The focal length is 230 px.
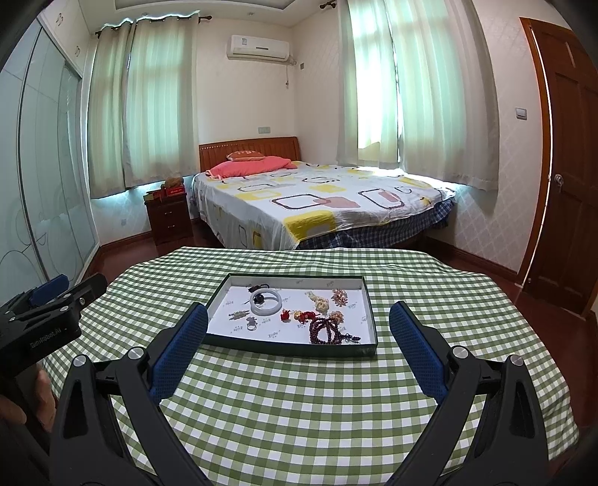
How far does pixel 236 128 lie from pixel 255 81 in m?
0.717

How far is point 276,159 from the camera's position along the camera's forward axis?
247.0cm

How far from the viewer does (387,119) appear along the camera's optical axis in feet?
5.552

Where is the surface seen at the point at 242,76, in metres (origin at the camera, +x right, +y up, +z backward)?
(-0.723, 2.120, -2.343)

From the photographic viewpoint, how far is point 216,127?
2417mm

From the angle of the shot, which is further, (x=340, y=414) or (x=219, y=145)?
(x=219, y=145)

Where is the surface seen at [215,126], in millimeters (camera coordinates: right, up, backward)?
(-1014, 1384, -2410)

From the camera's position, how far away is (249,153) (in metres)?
2.369

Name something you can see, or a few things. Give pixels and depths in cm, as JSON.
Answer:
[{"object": "flat tray", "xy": [368, 316], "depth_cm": 41.7}, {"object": "green checked cloth", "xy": [299, 404], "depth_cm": 27.2}, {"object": "little red charm", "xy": [303, 316], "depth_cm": 44.1}]

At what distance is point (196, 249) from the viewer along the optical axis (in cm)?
82.3

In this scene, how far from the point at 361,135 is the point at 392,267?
1797 millimetres

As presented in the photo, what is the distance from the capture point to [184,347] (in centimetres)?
8.3

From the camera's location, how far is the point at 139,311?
17.87 inches

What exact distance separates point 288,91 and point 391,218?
8.679 feet

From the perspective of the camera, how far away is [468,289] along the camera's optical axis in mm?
473

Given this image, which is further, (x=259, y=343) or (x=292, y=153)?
(x=292, y=153)

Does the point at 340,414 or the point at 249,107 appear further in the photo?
the point at 249,107

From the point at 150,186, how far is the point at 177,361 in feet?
8.979
